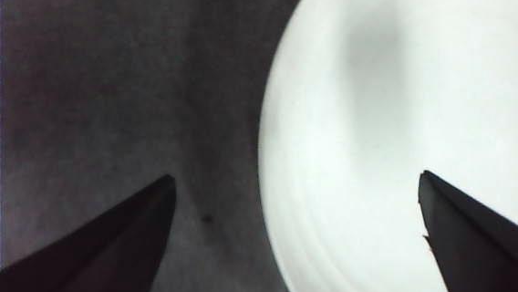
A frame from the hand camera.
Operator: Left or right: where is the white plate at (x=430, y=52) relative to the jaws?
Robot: Right, no doubt.
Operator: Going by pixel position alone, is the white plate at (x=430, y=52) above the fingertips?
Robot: Yes.
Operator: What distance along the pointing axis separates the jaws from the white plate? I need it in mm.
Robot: 70 mm along the approach axis.
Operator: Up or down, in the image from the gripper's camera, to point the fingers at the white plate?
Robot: Up, as the camera sees it.
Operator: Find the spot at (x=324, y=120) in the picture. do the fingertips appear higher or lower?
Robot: The fingertips are lower in the picture.
